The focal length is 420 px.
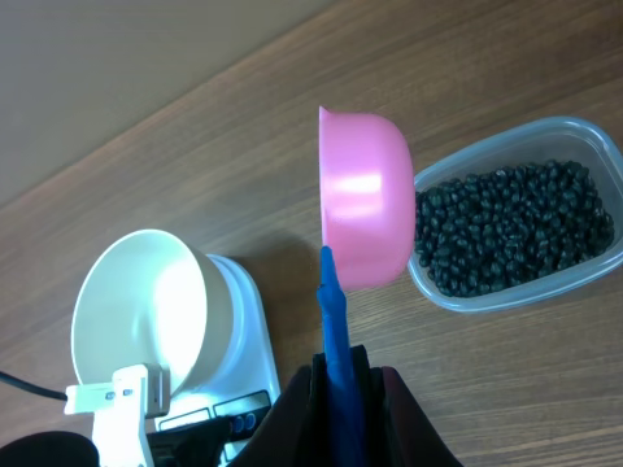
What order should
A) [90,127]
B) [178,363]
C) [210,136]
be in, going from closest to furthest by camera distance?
[178,363], [210,136], [90,127]

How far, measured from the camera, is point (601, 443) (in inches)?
11.22

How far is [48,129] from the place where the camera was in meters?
0.620

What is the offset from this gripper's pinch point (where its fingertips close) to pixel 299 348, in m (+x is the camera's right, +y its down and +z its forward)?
(-0.019, 0.080, 0.327)

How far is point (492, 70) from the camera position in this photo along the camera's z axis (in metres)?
0.391

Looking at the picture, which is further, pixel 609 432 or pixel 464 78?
pixel 464 78

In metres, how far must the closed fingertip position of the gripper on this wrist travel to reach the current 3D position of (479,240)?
0.241

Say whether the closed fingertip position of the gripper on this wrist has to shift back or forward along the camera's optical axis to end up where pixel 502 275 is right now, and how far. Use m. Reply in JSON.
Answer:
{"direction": "forward", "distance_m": 0.197}

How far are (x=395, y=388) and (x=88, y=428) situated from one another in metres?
0.578

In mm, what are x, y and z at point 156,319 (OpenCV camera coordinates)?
(-164, 92, 465)

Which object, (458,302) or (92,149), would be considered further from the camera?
(92,149)

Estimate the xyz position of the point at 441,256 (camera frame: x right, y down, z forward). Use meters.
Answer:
(0.097, 0.017, 0.304)

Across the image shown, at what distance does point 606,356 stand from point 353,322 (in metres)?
0.209

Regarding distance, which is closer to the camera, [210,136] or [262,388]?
[262,388]

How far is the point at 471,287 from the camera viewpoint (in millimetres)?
292

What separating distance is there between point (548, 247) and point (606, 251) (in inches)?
1.57

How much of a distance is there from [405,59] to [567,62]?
15.8 cm

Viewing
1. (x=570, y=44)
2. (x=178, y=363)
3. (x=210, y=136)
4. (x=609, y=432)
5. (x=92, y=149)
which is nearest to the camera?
(x=609, y=432)

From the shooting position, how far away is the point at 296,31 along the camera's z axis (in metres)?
0.528

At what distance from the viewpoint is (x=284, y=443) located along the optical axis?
2.43 inches

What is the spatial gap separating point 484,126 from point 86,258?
21.59 inches

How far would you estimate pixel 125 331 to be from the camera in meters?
0.458

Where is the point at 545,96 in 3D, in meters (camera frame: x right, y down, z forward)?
(0.212, -0.124, 0.361)

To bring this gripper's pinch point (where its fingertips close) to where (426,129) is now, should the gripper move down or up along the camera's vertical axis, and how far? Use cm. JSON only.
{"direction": "up", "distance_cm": 13.9}

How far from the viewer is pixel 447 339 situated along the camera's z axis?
1.163 feet

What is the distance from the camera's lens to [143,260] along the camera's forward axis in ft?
1.462

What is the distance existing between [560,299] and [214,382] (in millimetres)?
322
